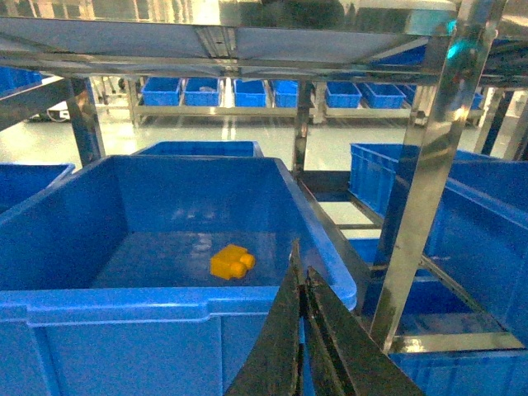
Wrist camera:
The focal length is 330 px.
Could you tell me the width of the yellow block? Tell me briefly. 6.6 cm or so.
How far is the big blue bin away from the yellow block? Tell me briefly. roughly 32.2 cm
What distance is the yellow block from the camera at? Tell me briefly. 55.6 cm.
